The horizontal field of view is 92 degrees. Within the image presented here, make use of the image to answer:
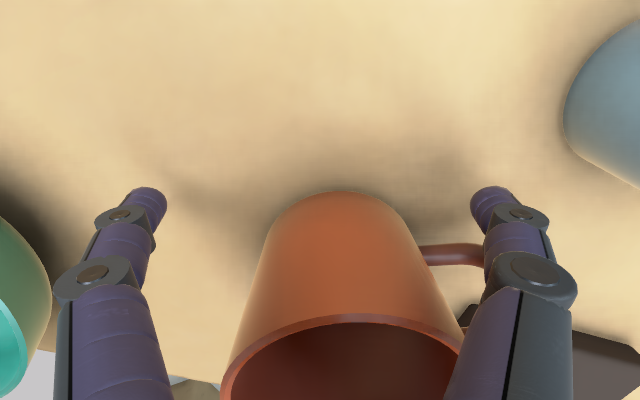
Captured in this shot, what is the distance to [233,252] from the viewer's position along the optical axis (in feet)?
0.589

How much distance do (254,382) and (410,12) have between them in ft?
0.535

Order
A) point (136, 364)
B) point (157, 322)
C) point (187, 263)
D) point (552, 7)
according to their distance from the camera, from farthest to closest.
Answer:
point (157, 322) > point (187, 263) > point (552, 7) > point (136, 364)

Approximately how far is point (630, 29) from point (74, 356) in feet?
0.676

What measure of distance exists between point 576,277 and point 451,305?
0.076 metres

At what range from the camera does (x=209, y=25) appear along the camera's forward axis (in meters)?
0.127

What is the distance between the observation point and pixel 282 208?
0.166 m

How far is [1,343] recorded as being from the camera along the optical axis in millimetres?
183

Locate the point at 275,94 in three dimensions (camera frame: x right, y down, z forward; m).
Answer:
(-0.020, -0.047, 0.139)

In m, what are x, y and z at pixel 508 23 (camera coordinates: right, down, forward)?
(0.077, -0.072, 0.127)

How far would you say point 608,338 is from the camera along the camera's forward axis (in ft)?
0.705

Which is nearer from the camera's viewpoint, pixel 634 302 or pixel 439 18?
pixel 439 18

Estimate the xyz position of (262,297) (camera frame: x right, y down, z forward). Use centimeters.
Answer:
(-2.0, 3.4, 10.7)

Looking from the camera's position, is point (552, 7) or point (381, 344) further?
point (381, 344)

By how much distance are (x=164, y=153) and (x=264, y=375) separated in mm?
113

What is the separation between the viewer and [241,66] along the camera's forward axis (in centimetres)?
13.4

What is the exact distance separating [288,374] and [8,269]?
0.133 meters

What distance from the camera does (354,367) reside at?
15.8 cm

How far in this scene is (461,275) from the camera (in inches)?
7.41

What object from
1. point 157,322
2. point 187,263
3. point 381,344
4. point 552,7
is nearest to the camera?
point 552,7

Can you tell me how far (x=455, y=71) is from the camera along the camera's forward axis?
13.5 cm

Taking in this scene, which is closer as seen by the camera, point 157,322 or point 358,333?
point 358,333

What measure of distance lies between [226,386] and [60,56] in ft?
0.488
